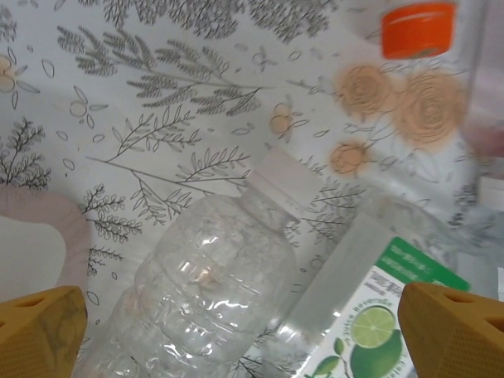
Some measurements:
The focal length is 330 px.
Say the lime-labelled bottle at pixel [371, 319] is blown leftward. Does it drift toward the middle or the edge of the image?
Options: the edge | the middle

the middle

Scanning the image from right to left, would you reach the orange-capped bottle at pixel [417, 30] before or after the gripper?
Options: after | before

before

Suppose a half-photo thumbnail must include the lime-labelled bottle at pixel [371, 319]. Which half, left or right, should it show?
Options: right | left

right

